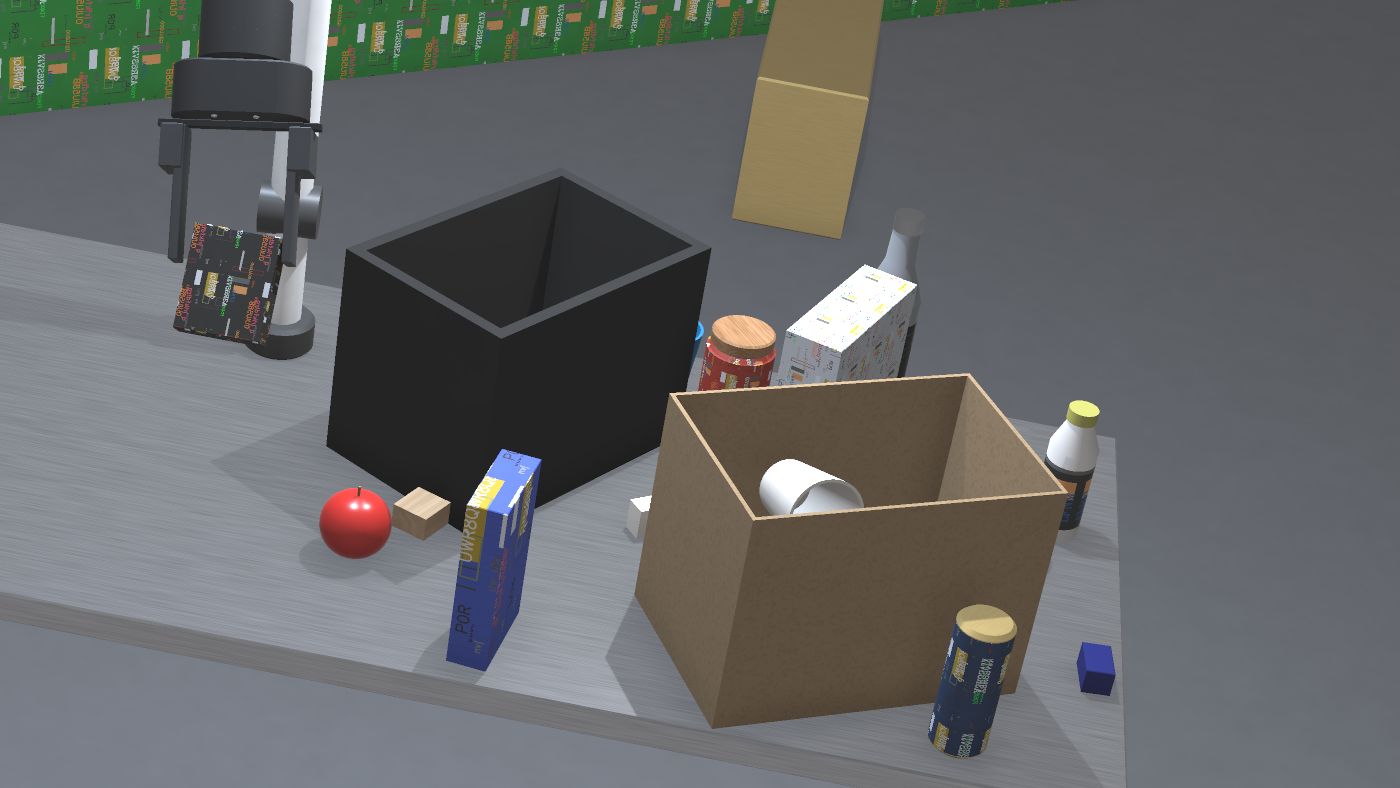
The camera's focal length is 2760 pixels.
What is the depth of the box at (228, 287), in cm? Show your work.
True size ≈ 8.9 cm
Edges: (218, 338), (241, 230)
Apparent size = √((241 − 218)² + (338 − 230)²) = 110 px
Depth = focal length × true size / apparent size = 2760 × 8.9 / 110 = 223.3 cm
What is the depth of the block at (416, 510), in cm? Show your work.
True size ≈ 5.0 cm
Edges: (397, 501), (444, 525)
Apparent size = √((444 − 397)² + (525 − 501)²) = 53 px
Depth = focal length × true size / apparent size = 2760 × 5.0 / 53 = 260.4 cm
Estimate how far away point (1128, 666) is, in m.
4.10
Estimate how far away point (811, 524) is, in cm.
231.0
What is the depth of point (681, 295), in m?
2.68
